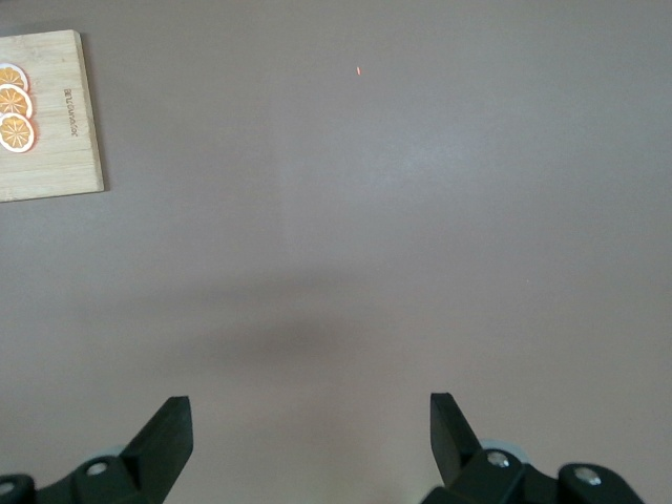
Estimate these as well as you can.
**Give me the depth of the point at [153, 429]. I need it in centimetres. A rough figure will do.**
12 centimetres

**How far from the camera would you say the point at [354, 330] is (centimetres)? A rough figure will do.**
65 centimetres

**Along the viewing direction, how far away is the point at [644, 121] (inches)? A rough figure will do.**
23 inches

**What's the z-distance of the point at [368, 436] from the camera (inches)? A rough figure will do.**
26 inches

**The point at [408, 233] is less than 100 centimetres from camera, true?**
yes

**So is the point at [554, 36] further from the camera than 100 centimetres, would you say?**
no

